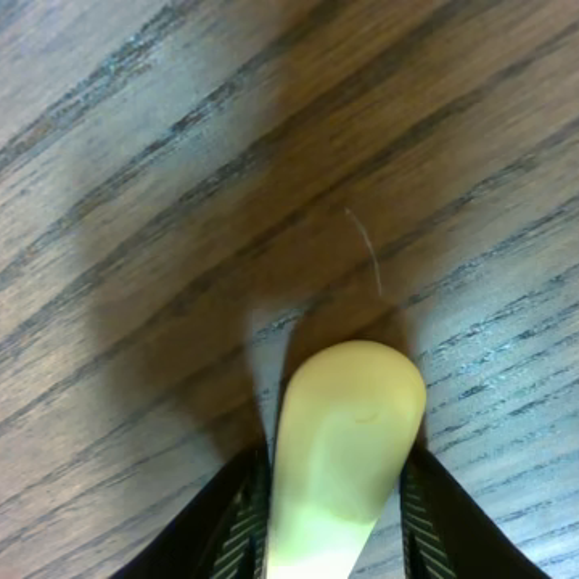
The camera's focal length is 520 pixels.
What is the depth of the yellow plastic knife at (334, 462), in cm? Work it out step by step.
True size ≈ 2.1 cm
Edge pixels: (275, 451), (398, 475)
Size in pixels = √((398 - 275)² + (475 - 451)²) = 125 px
Distance = focal length · true size / size in pixels = 520 · 2.1 / 125 = 8.7 cm
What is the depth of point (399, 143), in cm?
6.9
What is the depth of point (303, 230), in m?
0.07
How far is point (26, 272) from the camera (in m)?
0.08
